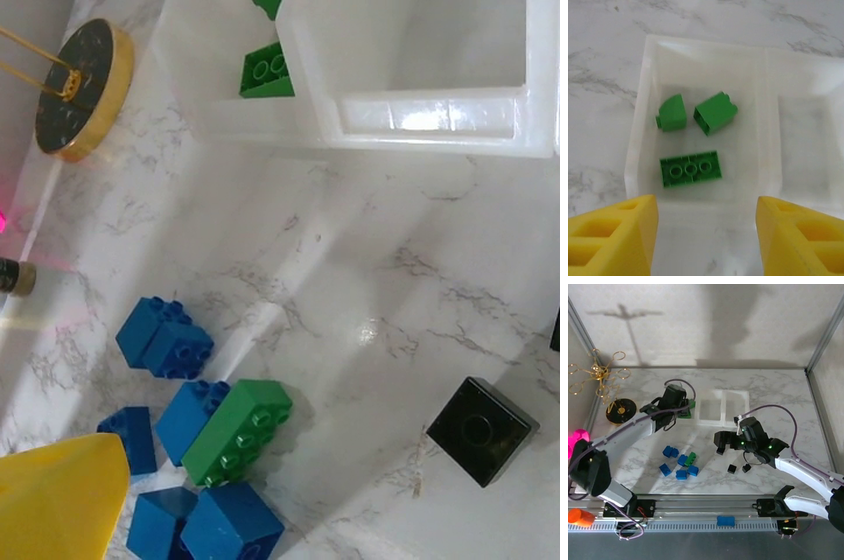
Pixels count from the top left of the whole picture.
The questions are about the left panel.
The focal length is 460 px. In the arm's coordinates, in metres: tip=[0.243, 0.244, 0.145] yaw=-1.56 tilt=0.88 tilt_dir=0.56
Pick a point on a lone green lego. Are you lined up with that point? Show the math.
Lone green lego: pixel (237, 432)
Spot straight below the gripper: (501, 441)
Offset right in the image ≈ -0.138 m
Offset up in the image ≈ 0.001 m
Image right, in the arm's axes = (cos(yaw), sin(yaw)) = (cos(-1.56), sin(-1.56)) = (0.011, -1.000)
Image up, in the arm's axes = (-sin(yaw), cos(yaw)) = (1.000, 0.011)
Move = offset right × image right + offset up × image up = -0.138 × (0.011, -1.000) + 0.001 × (1.000, 0.011) = (-0.001, 0.138) m
Target = tip + move = (0.243, 0.244) + (-0.001, 0.138) = (0.242, 0.382) m
Length of the move = √((-0.001)² + 0.138²) = 0.138 m
Lined up (within 0.02 m)? 0.138 ≥ 0.02, so no
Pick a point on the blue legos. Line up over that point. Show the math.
Blue legos: pixel (163, 339)
Spot straight below the gripper: (501, 441)
Offset right in the image ≈ -0.205 m
Offset up in the image ≈ 0.057 m
Image right, in the arm's axes = (cos(yaw), sin(yaw)) = (cos(-1.56), sin(-1.56)) = (0.011, -1.000)
Image up, in the arm's axes = (-sin(yaw), cos(yaw)) = (1.000, 0.011)
Move = offset right × image right + offset up × image up = -0.205 × (0.011, -1.000) + 0.057 × (1.000, 0.011) = (0.055, 0.206) m
Target = tip + move = (0.243, 0.244) + (0.055, 0.206) = (0.298, 0.450) m
Length of the move = √(0.055² + 0.206²) = 0.213 m
Lined up before the move (within 0.02 m)? 0.213 ≥ 0.02, so no
